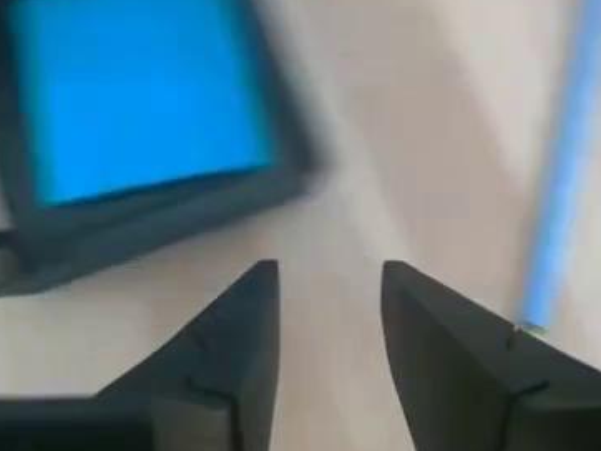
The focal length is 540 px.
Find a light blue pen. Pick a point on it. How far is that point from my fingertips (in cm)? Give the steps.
Where the fingertips would meet: at (334, 289), depth ~ 10.9 cm
Light blue pen: at (566, 150), depth ~ 19.5 cm
Forward = object depth - fingertip depth = 19.5 - 10.9 = 8.6 cm
Right of the fingertips ~ 9.3 cm
Down from the fingertips ~ -3.6 cm
Straight-line distance = sqrt(forward**2 + right**2 + down**2) = sqrt(8.6**2 + 9.3**2 + (-3.6)**2) = 13.2 cm
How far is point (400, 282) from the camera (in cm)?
9.2
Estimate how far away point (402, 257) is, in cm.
19.1
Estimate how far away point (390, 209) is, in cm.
19.3
